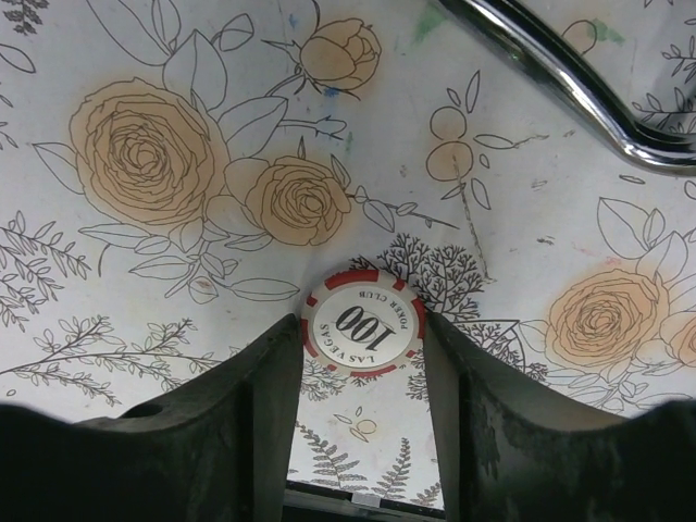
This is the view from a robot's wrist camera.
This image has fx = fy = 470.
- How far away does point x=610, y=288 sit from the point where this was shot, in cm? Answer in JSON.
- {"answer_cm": 14.6}
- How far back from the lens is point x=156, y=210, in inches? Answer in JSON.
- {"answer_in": 5.2}
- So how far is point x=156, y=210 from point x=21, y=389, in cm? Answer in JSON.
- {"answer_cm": 8.9}
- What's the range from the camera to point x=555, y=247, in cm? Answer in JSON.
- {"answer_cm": 13.9}
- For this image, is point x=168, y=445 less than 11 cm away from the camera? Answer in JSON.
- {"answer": true}
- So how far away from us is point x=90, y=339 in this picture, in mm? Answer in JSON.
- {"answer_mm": 154}
